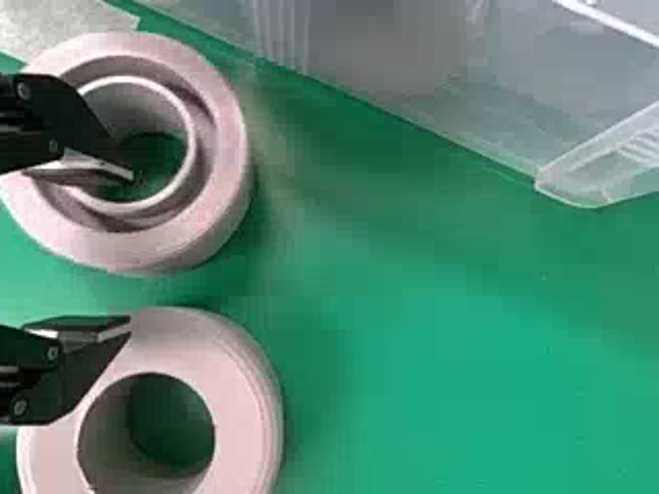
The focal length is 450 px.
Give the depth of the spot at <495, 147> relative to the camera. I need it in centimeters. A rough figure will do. 22 centimeters
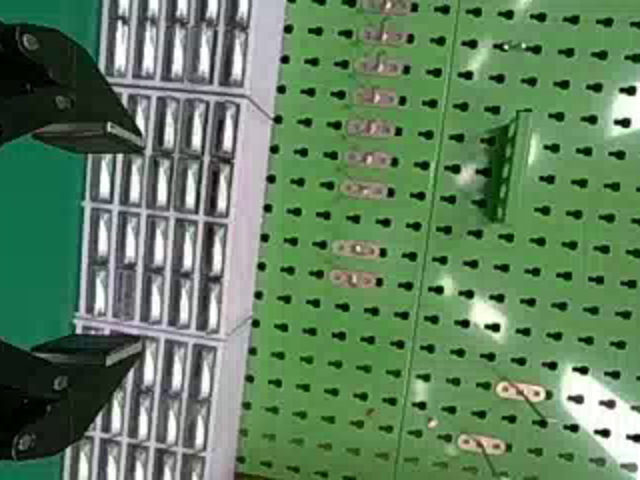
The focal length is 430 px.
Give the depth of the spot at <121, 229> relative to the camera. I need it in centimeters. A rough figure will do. 61 centimeters
